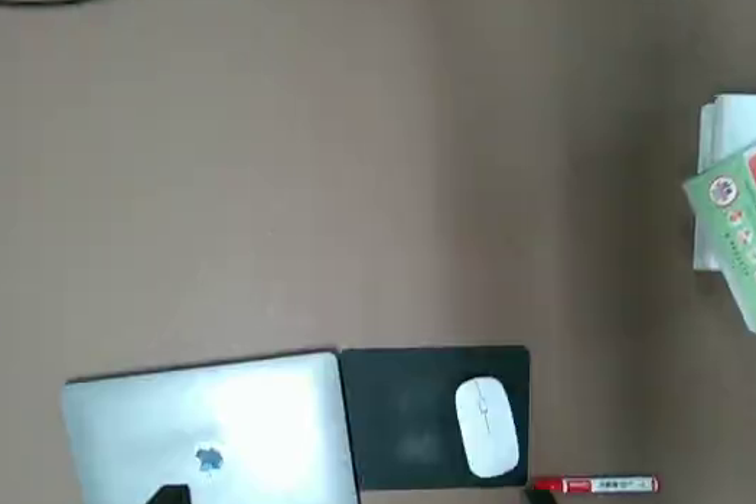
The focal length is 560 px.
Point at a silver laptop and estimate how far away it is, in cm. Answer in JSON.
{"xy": [251, 433], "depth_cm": 61.6}
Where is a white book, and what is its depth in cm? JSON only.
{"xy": [736, 120], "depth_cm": 55.0}
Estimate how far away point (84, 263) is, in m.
0.59
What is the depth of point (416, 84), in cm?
57.6
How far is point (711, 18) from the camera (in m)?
0.57
